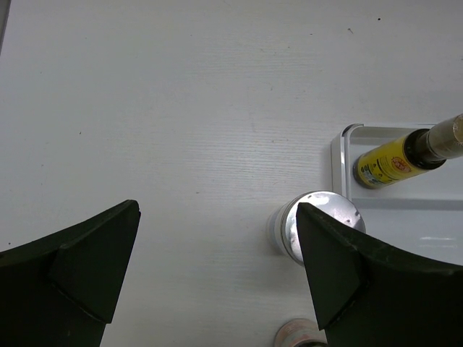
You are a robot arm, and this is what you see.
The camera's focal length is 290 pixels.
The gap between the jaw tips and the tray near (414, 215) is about thirty centimetres.
